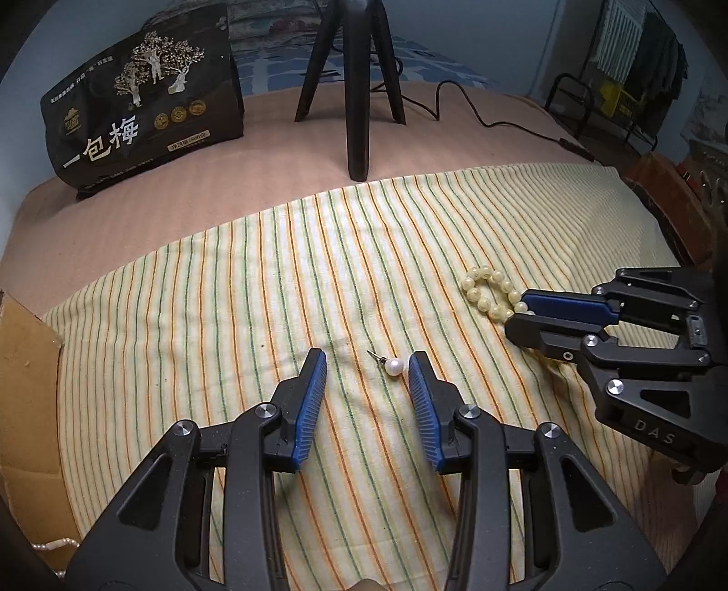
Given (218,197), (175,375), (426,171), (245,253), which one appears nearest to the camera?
(175,375)

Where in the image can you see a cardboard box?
(27,386)

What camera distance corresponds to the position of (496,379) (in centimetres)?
12.1

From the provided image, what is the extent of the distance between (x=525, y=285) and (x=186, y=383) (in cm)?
19.3

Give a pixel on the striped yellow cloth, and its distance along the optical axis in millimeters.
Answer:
(255, 291), 137 millimeters

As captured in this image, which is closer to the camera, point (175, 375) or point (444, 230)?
point (175, 375)

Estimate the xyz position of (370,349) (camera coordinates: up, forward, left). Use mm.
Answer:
(-29, 127, -3)

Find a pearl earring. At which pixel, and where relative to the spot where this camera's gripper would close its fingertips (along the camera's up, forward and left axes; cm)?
[393,366], offset (0.0, -1.0, -1.3)

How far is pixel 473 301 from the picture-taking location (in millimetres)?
143

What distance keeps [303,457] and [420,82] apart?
47.4 cm

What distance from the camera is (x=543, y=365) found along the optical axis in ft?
0.404

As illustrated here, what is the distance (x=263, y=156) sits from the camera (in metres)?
0.212

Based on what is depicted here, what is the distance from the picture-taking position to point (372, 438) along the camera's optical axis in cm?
10.5

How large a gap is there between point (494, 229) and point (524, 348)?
0.085 metres

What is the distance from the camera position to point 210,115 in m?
0.196

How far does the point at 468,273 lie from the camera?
0.153m

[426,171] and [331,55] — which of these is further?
[331,55]

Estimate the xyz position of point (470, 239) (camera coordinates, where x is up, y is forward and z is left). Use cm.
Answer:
(3.0, 16.6, -6.6)

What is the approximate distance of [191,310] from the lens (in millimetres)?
129

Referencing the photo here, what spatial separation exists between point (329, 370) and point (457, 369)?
59 millimetres
